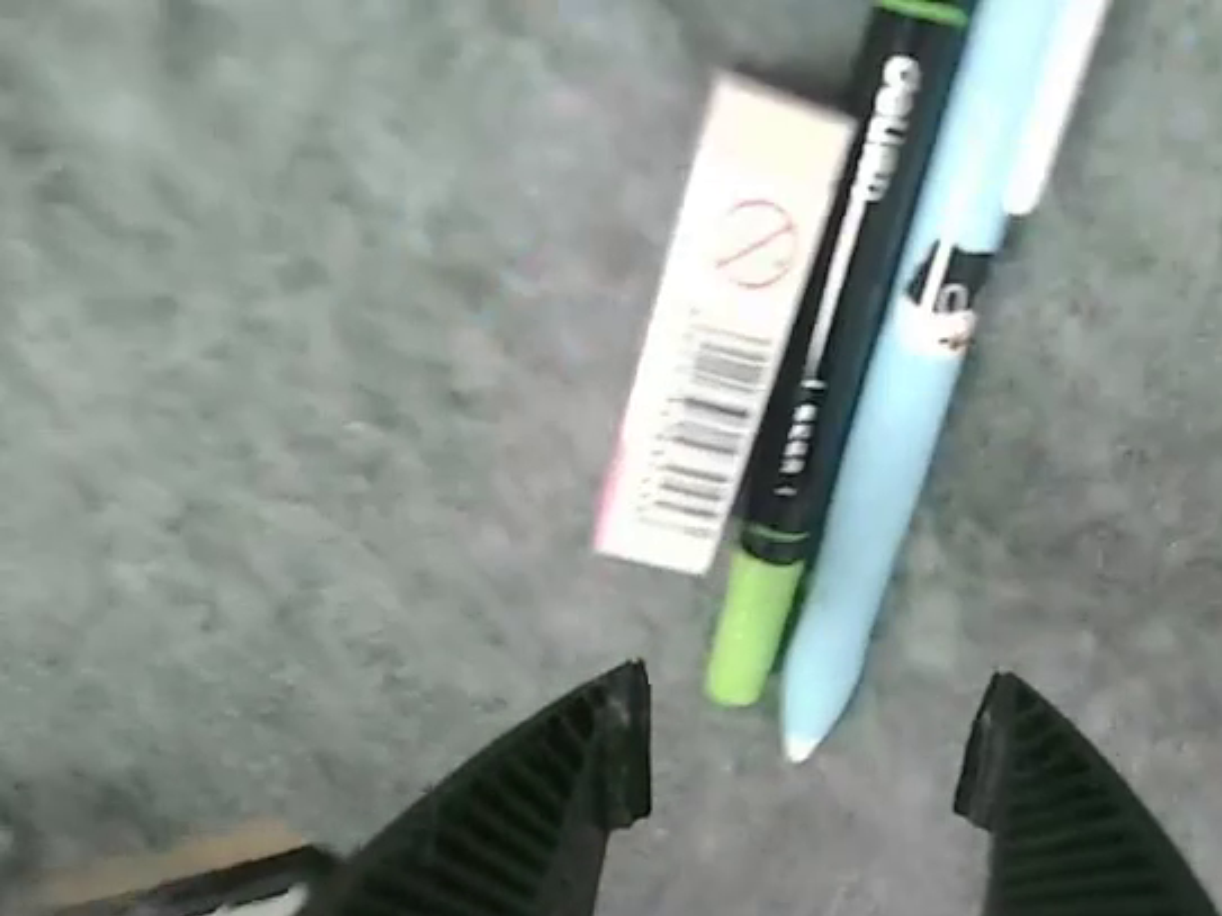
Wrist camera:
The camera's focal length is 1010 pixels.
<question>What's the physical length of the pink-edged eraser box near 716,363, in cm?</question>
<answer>6</answer>
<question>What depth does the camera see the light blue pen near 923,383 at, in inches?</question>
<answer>5</answer>
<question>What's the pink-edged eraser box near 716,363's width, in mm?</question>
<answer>16</answer>
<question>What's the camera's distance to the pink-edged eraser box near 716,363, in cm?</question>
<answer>12</answer>
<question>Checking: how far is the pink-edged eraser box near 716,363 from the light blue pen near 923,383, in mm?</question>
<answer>27</answer>
